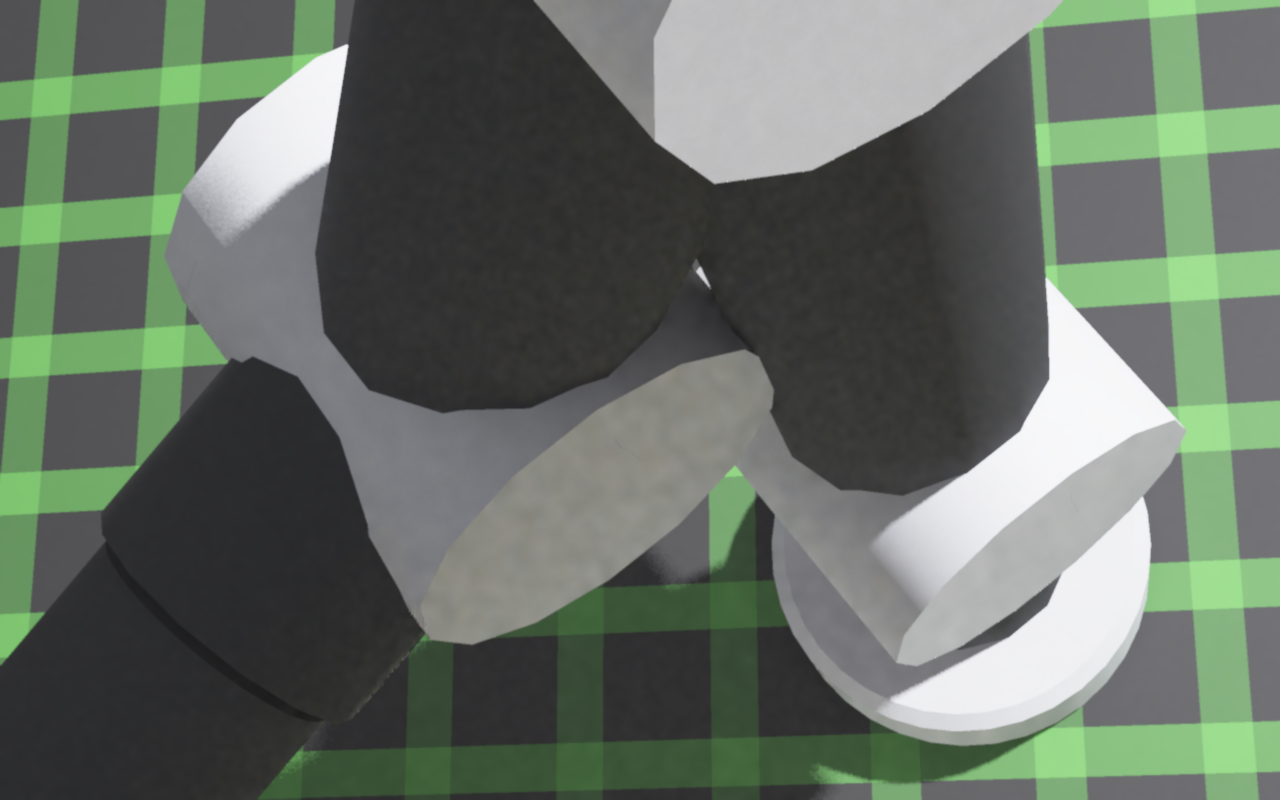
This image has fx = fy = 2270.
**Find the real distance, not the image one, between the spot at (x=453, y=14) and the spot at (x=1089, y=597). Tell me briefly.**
Best guess: 384 mm.

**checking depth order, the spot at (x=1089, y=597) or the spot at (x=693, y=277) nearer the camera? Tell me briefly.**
Pretty sure it's the spot at (x=693, y=277).

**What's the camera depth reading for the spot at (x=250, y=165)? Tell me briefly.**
The spot at (x=250, y=165) sits about 401 mm away.

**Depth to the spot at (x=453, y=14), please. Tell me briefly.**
It's about 271 mm away.

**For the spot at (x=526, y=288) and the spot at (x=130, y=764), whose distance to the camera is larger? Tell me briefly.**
Farther: the spot at (x=130, y=764)

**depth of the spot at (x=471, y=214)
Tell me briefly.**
312 mm from the camera.

